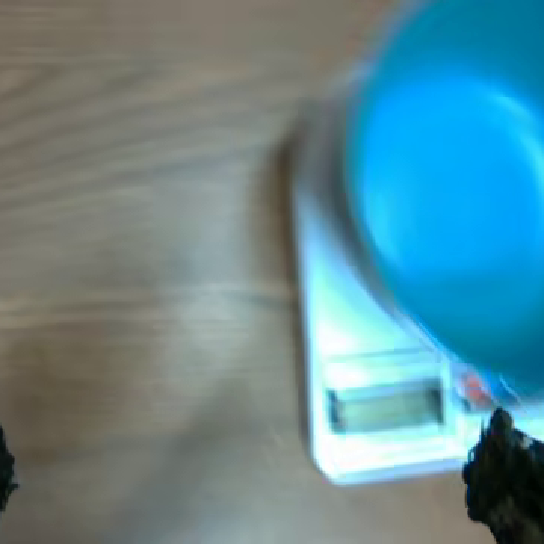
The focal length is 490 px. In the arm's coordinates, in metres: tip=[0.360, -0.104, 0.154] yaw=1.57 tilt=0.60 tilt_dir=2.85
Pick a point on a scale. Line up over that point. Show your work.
Scale: at (402, 402)
Spot straight below the gripper: (189, 372)
Error right in the image ~ 0.110 m
Error up in the image ~ -0.014 m
Image right, in the arm's axes = (cos(yaw), sin(yaw)) = (cos(1.57), sin(1.57)) = (0.001, 1.000)
Image up, in the arm's axes = (-sin(yaw), cos(yaw)) = (-1.000, 0.001)
Move = error right * image right + error up * image up = 0.110 * (0.001, 1.000) + (-0.014) * (-1.000, 0.001) = (0.014, 0.110) m
New position = tip + move = (0.360, -0.104) + (0.014, 0.110) = (0.374, 0.006) m
Distance to move = sqrt(0.014**2 + 0.110**2) = 0.111 m
Lined up to begin with (within 0.02 m)? 0.111 >= 0.02, so no
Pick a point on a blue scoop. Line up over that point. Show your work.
Blue scoop: at (537, 159)
Spot straight below the gripper: (189, 372)
Error right in the image ~ 0.172 m
Error up in the image ~ 0.111 m
Image right, in the arm's axes = (cos(yaw), sin(yaw)) = (cos(1.57), sin(1.57)) = (0.001, 1.000)
Image up, in the arm's axes = (-sin(yaw), cos(yaw)) = (-1.000, 0.001)
Move = error right * image right + error up * image up = 0.172 * (0.001, 1.000) + 0.111 * (-1.000, 0.001) = (-0.111, 0.172) m
New position = tip + move = (0.360, -0.104) + (-0.111, 0.172) = (0.249, 0.068) m
Distance to move = sqrt((-0.111)**2 + 0.172**2) = 0.205 m
Lined up to begin with (within 0.02 m)? 0.205 >= 0.02, so no
